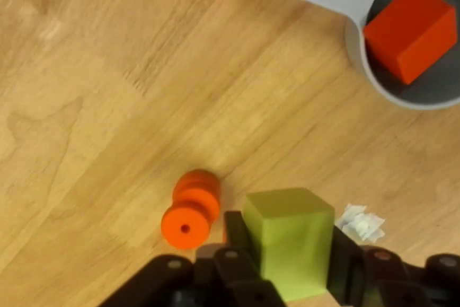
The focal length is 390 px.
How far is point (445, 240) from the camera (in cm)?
32.8
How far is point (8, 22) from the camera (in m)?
0.276
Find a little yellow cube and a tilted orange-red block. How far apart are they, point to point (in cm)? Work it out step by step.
Little yellow cube: pixel (298, 250), depth ≈ 14.2 cm
Tilted orange-red block: pixel (413, 34), depth ≈ 19.6 cm
Difference in the image plane ≈ 12.3 cm
Depth difference = 19.6 − 14.2 = 5.4 cm
Distance = √(difference in the image plane² + depth difference²) = √(12.3² + 5.4²) = 13.4 cm
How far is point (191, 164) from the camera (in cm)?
31.3
